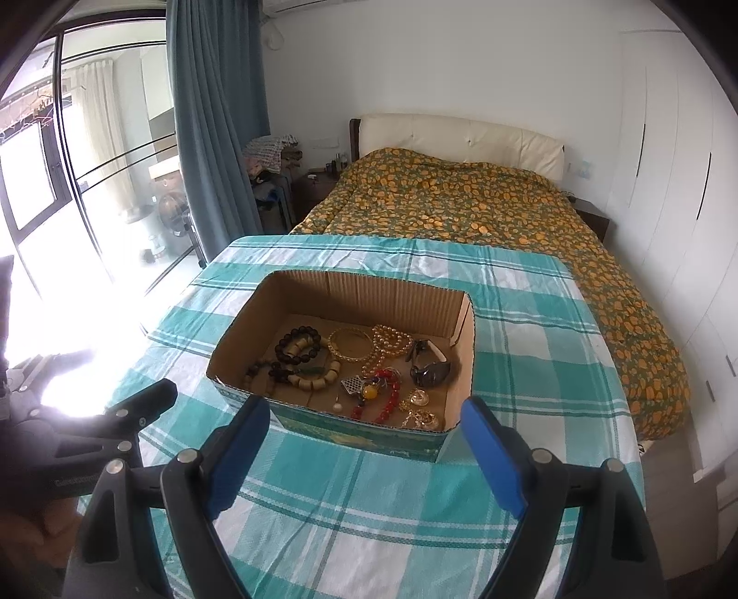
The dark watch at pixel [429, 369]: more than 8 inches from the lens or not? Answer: Yes
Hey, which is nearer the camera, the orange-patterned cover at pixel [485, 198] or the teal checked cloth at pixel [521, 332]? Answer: The teal checked cloth
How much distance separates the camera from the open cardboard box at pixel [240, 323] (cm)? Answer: 35.8 centimeters
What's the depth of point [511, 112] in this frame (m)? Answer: 1.535 meters
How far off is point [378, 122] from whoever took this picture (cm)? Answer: 177.6 centimeters
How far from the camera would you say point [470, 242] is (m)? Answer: 1.180 meters
